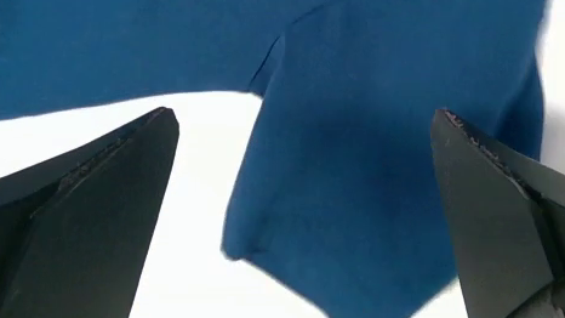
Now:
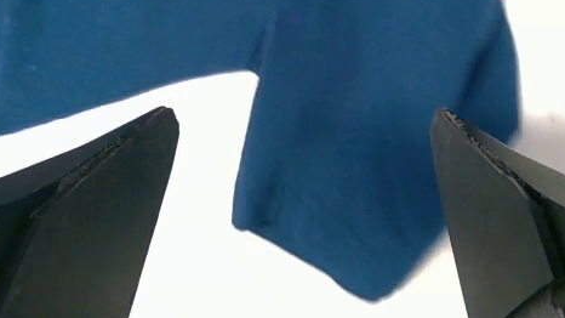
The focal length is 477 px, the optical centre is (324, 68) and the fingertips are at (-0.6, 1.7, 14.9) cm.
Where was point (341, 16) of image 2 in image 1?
[358, 47]
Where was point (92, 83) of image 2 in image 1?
[73, 83]
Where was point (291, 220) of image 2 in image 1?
[286, 250]
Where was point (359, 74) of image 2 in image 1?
[373, 110]
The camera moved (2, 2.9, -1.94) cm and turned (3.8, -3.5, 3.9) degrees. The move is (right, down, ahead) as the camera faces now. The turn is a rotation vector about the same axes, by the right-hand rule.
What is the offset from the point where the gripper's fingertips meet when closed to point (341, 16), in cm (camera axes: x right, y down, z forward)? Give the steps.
In image 1: (358, 47)
Lens distortion: small
With the camera's turn undone = (358, 47) rotated by (-3.8, 3.5, -3.9) degrees = (387, 75)
Parallax in y = 75 − 16 = 59 px
Pixels from centre = 75 − 68 = 7 px
Depth = (focal length × move down − pixels from centre × move ahead) / parallax = (477 × 2.9 − 7 × (-1.94)) / 59 = (1383.3 − (-13.58)) / 59 = 1396.88 / 59 = 23.7 cm
Right of the camera = (x − centre x) × depth / focal length = (341 − 324) × 23.7 / 477 = 0.8 cm
Down from the camera = (y − centre y) × depth / focal length = (16 − 68) × 23.7 / 477 = -2.6 cm
From the fingertips = (right, down, depth) − fingertips = (0.8, -2.6, 23.7) − (-0.6, 1.7, 14.9) = (1.4, -4.3, 8.8) cm
Between the fingers? no
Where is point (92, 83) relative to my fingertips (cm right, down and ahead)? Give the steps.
In image 1: (73, 83)
Lens distortion: small
With the camera's turn undone = (73, 83) rotated by (-3.8, 3.5, -3.9) degrees = (110, 130)
Parallax in y = 130 − 83 = 47 px
Pixels from centre = 130 − 68 = 62 px
Depth = (focal length × move down − pixels from centre × move ahead) / parallax = (477 × 2.9 − 62 × (-1.94)) / 47 = (1383.3 − (-120.28)) / 47 = 1503.58 / 47 = 32.0 cm
Right of the camera = (x − centre x) × depth / focal length = (92 − 324) × 32.0 / 477 = -15.6 cm
Down from the camera = (y − centre y) × depth / focal length = (83 − 68) × 32.0 / 477 = 1.0 cm
From the fingertips = (right, down, depth) − fingertips = (-15.6, 1.0, 32.0) − (-0.6, 1.7, 14.9) = (-15.0, -0.7, 17.1) cm
Between the fingers? no
